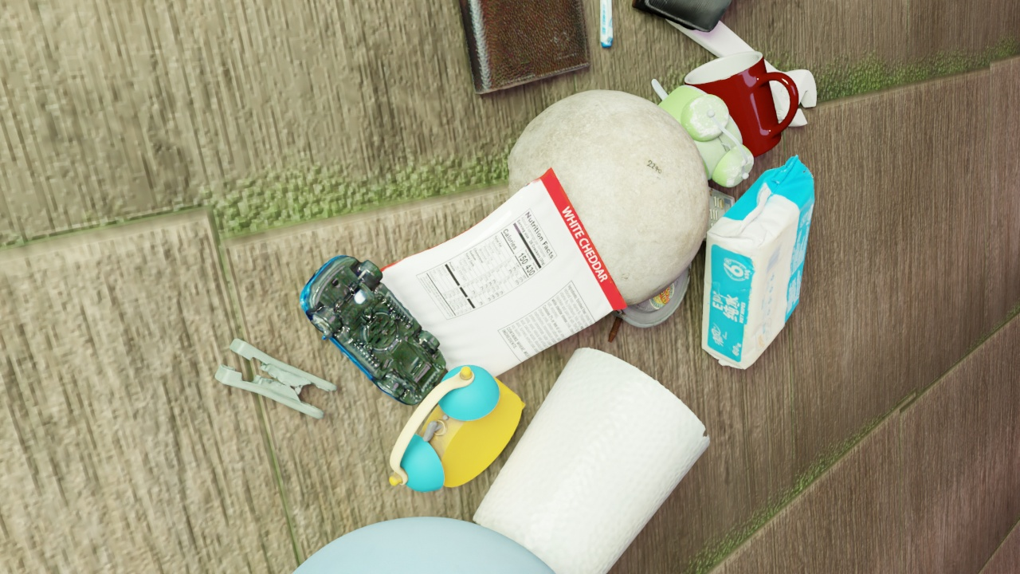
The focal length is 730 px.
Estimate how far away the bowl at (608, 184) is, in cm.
56.8
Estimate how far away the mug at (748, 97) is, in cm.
68.6
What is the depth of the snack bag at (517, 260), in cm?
53.2
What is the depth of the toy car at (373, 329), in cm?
49.1
